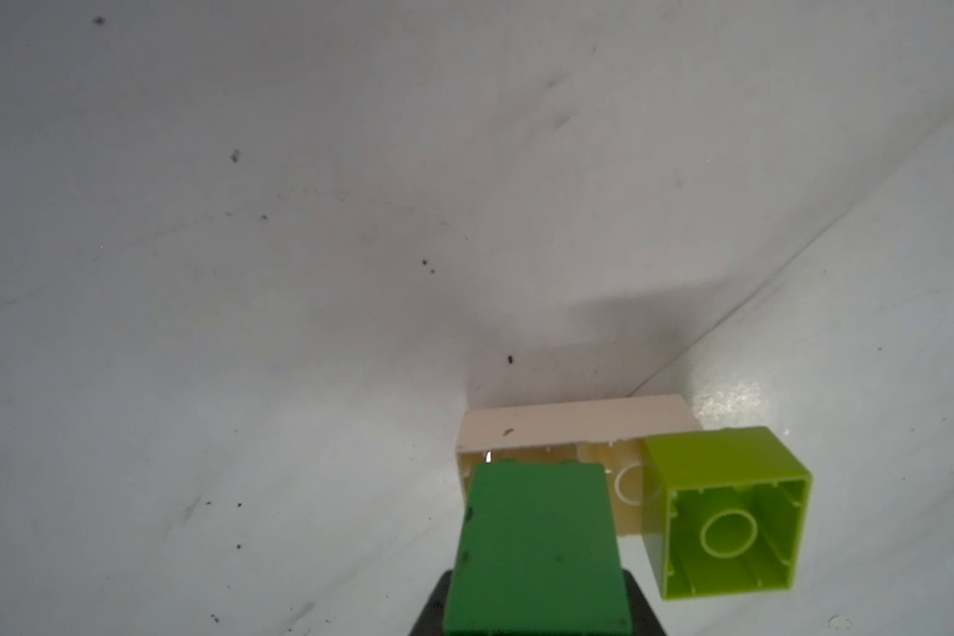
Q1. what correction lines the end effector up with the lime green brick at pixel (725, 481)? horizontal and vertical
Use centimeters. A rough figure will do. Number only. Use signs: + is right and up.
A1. [4, 2]

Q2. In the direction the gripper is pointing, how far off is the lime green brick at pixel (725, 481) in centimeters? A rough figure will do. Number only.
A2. 1

